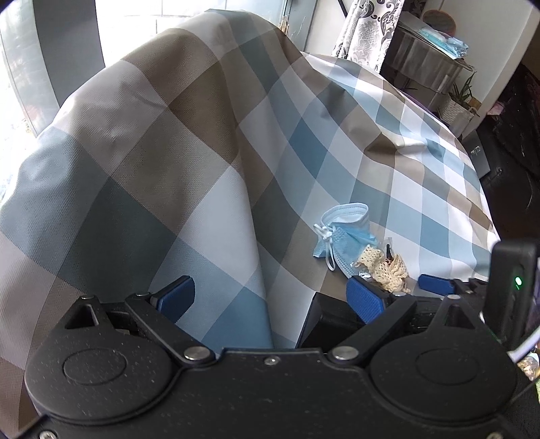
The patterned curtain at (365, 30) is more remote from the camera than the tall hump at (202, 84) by 44.0 centimetres.
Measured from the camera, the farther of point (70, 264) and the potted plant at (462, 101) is the potted plant at (462, 101).
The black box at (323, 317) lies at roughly 19.8 centimetres from the camera.
